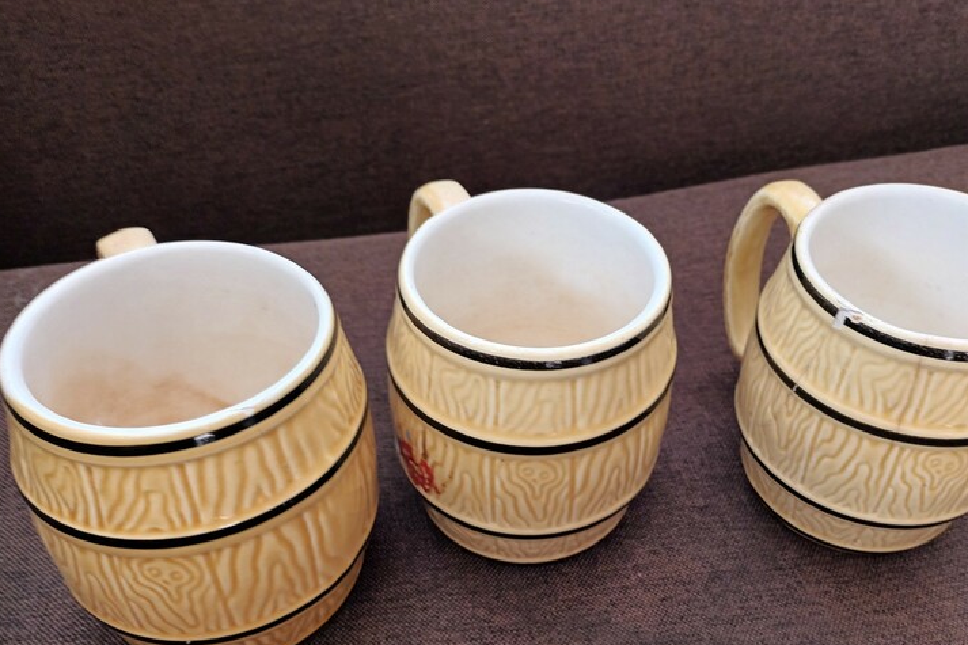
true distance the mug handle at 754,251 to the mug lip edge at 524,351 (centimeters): 13
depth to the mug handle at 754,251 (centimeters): 46
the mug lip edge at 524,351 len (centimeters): 7
